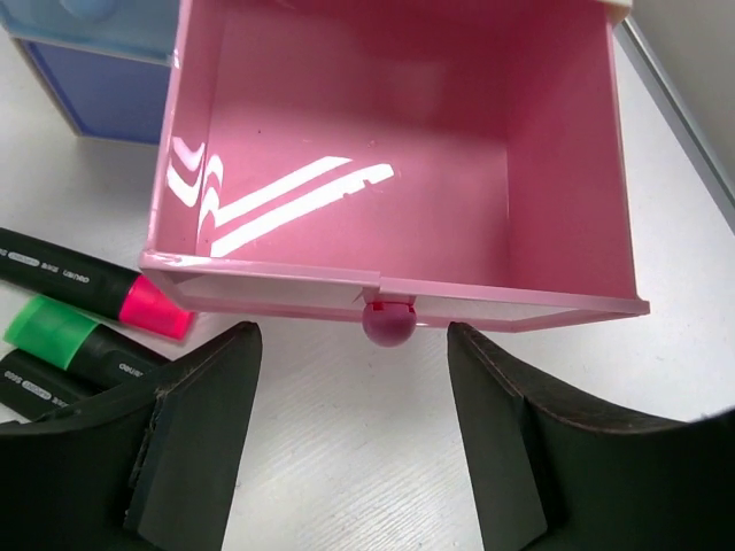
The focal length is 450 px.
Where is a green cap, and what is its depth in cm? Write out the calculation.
Pixel: (69, 342)
Edges: (18, 314), (81, 345)
Size in the image = sqrt((81 - 18)**2 + (345 - 314)**2) = 70 px
Actual size ~ 3.3 cm
Distance = focal length * actual size / size in the image = 450 * 3.3 / 70 = 21.2 cm
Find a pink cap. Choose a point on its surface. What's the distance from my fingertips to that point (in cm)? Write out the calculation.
Where the fingertips would meet: pixel (353, 331), depth ~ 14.9 cm
Pink cap: pixel (154, 308), depth ~ 23.0 cm
Ahead = object depth - fingertip depth = 23.0 - 14.9 = 8.1 cm
Right of the fingertips ~ -10.5 cm
Down from the fingertips ~ -0.3 cm
Total distance = sqrt(ahead**2 + right**2 + down**2) = sqrt(8.1**2 + (-10.5)**2 + (-0.3)**2) = 13.3 cm
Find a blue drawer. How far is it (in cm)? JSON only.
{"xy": [105, 96], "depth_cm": 21.2}
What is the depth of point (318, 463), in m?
0.250
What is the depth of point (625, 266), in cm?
14.9
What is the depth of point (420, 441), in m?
0.269
